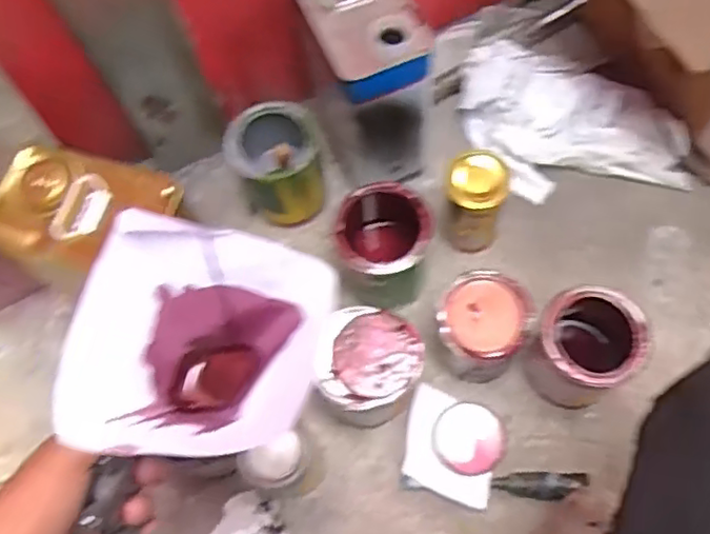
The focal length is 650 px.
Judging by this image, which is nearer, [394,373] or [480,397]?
[394,373]

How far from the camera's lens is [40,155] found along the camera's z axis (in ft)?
2.063

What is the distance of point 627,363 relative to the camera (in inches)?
24.88

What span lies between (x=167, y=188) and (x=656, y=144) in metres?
0.612

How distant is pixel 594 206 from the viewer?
2.717ft

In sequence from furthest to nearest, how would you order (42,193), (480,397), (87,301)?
1. (480,397)
2. (42,193)
3. (87,301)

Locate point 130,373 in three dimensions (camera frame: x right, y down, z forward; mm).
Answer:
(-107, 51, 319)

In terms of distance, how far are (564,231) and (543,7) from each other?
344mm

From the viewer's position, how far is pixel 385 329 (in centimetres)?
64.5

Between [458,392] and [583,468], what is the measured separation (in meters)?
0.158

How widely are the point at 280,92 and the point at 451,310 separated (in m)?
0.370

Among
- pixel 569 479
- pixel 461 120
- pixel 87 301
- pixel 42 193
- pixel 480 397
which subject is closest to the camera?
pixel 87 301

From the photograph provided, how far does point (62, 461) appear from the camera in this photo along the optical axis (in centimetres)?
35.9

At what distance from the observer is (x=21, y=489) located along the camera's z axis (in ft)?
1.158

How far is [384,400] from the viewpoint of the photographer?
25.08 inches

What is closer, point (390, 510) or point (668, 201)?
point (390, 510)

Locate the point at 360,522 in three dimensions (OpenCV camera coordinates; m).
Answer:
(0.006, 0.278, 0.721)

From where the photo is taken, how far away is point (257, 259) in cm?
31.6

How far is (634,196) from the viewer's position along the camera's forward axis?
0.818 m

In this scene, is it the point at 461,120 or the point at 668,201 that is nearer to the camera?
the point at 668,201

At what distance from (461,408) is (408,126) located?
1.064 feet

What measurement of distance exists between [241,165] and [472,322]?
1.066 ft

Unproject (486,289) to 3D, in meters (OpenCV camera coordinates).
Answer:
(0.141, 0.024, 0.695)
